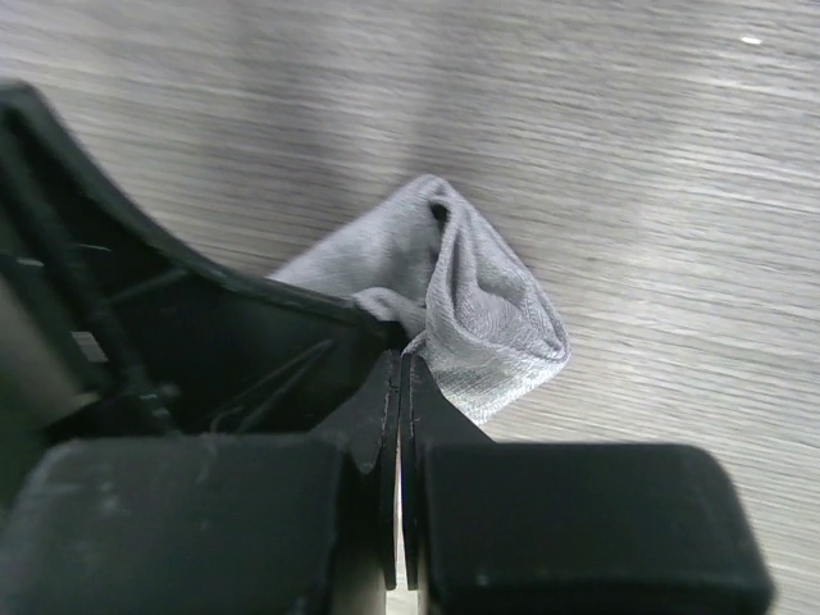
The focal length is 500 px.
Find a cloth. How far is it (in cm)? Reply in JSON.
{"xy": [423, 262], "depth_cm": 15.9}
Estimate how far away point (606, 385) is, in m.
0.178
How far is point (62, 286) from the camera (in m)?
0.077
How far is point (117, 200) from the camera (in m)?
0.084
